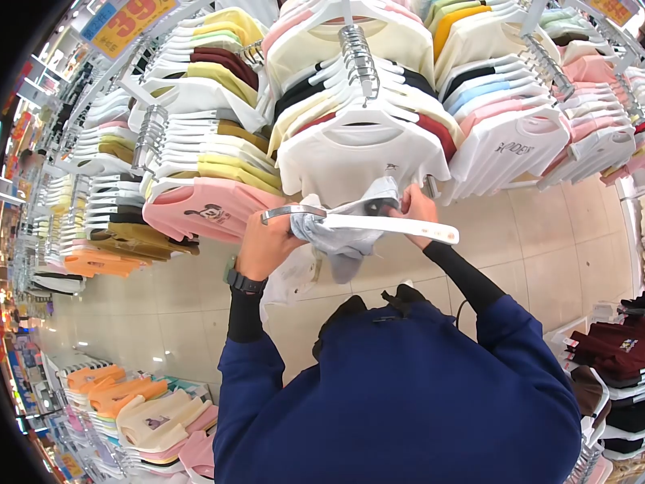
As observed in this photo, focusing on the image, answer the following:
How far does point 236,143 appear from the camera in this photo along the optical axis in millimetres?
641

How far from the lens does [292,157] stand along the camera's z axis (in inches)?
22.25

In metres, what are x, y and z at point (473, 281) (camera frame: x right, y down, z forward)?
(0.277, 0.073, 0.392)

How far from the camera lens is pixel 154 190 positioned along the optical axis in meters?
0.58

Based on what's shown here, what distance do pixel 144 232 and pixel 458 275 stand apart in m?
1.07

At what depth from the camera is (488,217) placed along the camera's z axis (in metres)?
1.53

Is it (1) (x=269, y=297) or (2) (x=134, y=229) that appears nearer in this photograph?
(1) (x=269, y=297)

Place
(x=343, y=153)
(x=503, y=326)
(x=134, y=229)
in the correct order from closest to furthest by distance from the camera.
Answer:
1. (x=503, y=326)
2. (x=343, y=153)
3. (x=134, y=229)

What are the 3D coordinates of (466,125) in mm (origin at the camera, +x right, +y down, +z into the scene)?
(365, -313, 512)

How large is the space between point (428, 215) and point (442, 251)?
7.4cm

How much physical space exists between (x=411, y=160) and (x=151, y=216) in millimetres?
827

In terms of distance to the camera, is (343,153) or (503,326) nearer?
(503,326)

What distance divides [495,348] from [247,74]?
94.7cm

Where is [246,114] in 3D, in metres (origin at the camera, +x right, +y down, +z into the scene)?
(-0.237, -0.378, 0.646)

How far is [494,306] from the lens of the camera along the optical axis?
35.8 centimetres

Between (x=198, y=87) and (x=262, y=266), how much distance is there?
21.49 inches

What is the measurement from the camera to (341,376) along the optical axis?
0.29m

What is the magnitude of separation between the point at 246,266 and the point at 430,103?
0.54m

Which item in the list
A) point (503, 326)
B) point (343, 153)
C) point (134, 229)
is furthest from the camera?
point (134, 229)

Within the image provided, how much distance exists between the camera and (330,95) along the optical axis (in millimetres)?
494

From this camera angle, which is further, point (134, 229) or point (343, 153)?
point (134, 229)

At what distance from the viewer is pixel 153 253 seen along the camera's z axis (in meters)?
1.13

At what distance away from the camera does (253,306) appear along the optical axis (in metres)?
0.36
